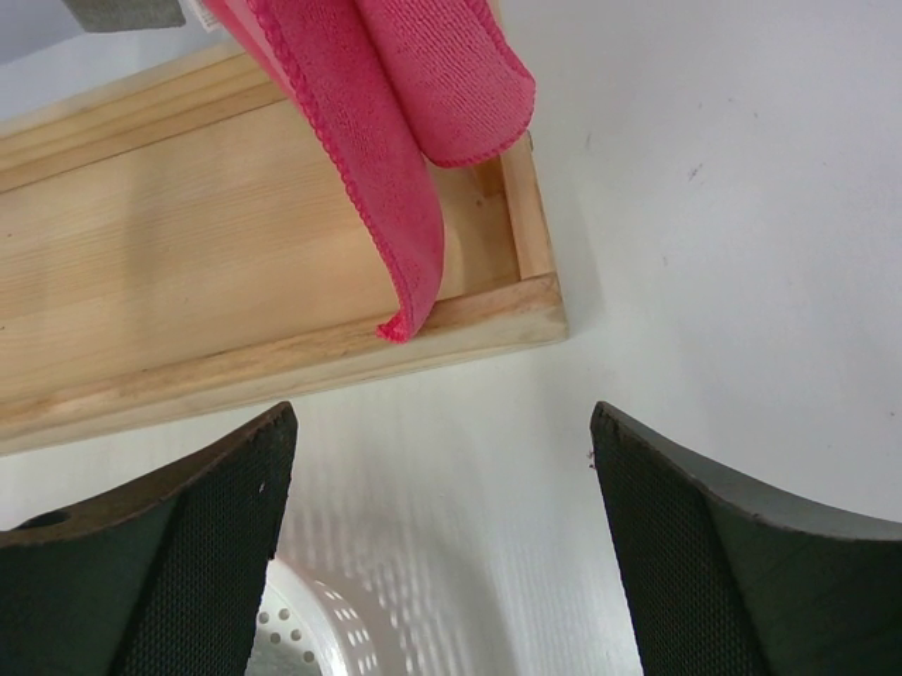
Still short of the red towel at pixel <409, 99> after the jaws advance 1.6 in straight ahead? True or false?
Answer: True.
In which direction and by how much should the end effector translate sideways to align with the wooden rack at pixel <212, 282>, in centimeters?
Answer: 15.2 cm left.
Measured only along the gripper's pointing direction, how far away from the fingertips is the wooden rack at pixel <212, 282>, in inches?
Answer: About 7.2 in.
